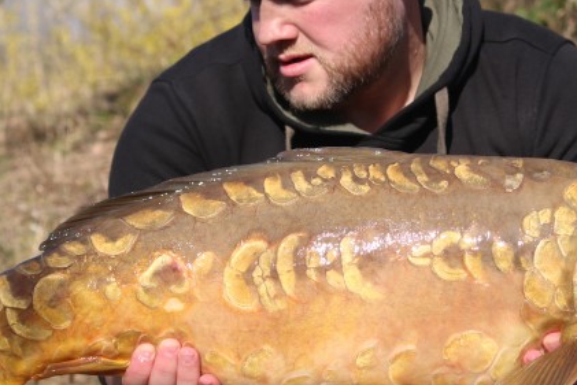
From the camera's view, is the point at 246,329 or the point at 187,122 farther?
the point at 187,122

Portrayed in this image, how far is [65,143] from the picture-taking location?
6278 mm

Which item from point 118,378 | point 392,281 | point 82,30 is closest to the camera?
point 392,281

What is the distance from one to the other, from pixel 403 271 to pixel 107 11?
6.45m

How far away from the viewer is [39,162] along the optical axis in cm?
528

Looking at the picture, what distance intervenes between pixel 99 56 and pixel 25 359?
641cm

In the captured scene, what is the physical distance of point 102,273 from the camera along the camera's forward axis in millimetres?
1551

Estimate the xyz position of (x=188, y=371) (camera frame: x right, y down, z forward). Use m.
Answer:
(-0.13, 0.24, 1.55)

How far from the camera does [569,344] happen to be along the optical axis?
1492 mm

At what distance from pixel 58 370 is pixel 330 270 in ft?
1.31

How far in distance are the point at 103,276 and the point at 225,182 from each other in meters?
0.21

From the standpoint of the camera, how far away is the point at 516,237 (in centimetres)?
151

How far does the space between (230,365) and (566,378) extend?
0.44 metres

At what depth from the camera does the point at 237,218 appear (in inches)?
61.4

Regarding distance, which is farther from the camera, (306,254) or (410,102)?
(410,102)

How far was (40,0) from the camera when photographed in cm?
729

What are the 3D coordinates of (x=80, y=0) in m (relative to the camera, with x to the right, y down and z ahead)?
(-1.33, -1.23, 7.39)

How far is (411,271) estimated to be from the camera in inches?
59.5

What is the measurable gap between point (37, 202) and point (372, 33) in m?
3.17

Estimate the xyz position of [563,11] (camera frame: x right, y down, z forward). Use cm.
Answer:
(117, -77, 484)

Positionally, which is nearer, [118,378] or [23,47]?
[118,378]

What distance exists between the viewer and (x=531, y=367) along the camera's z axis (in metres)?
1.48

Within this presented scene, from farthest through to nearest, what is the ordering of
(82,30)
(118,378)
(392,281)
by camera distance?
(82,30)
(118,378)
(392,281)
